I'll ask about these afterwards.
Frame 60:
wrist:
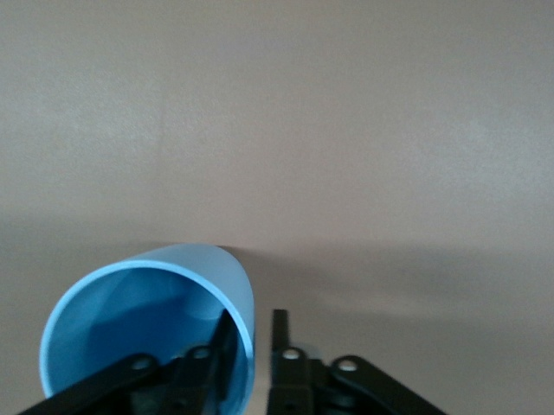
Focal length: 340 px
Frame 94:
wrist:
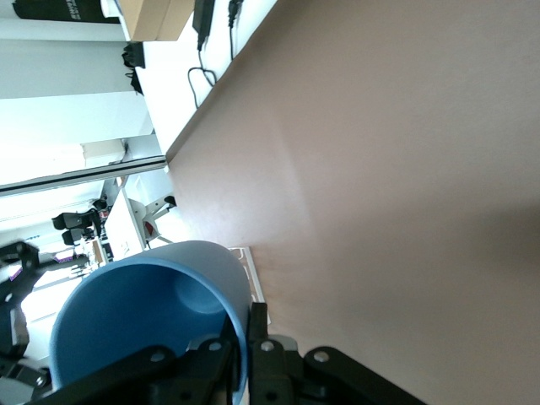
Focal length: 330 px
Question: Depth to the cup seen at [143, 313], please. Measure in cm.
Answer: 18.6 centimeters

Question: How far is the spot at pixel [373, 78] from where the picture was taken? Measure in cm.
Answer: 46.7 centimeters

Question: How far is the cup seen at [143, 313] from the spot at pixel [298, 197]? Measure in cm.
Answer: 51.0 centimeters

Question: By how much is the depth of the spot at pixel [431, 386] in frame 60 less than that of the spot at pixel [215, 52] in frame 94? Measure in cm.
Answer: 57.0 centimeters

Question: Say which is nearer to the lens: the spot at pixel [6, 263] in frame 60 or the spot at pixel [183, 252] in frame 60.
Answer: The spot at pixel [183, 252] in frame 60

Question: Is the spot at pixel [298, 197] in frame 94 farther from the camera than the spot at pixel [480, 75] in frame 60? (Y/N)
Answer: Y

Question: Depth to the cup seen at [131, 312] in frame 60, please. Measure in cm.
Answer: 17.1 centimeters

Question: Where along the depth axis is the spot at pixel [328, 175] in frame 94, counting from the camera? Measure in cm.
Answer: 58.8 centimeters

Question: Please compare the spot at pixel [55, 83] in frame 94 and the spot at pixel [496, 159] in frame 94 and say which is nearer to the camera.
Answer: The spot at pixel [496, 159] in frame 94

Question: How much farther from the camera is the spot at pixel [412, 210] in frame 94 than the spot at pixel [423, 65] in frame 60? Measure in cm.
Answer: 25.2 centimeters

